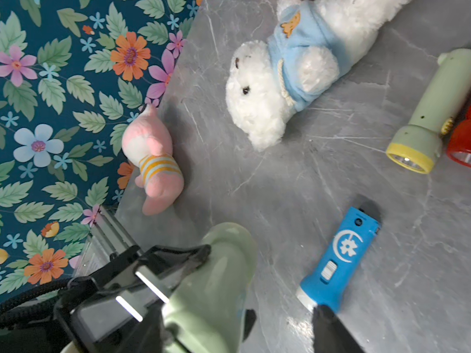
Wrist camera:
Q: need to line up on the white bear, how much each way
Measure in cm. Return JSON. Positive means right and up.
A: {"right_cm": 6, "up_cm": 3}
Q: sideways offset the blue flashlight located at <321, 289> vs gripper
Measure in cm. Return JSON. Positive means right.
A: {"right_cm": 9}
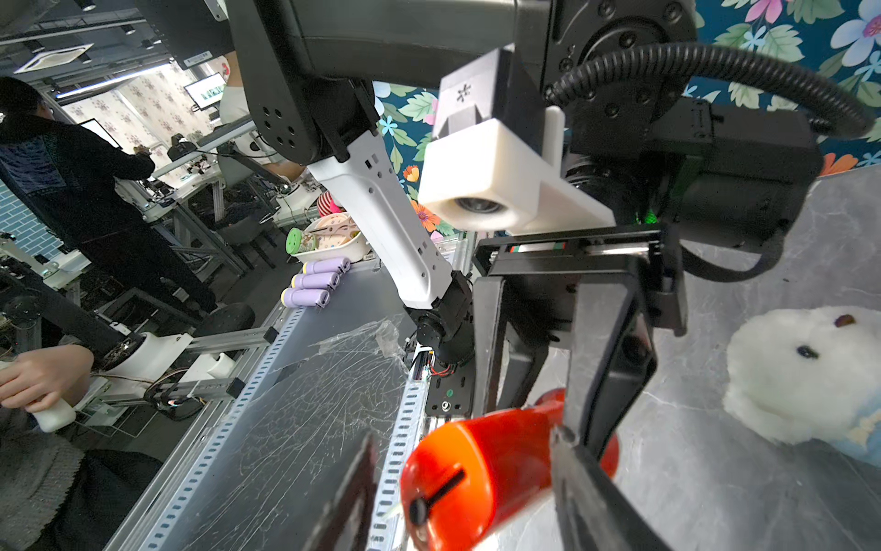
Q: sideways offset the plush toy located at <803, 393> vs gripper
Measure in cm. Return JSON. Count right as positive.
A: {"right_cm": 29}
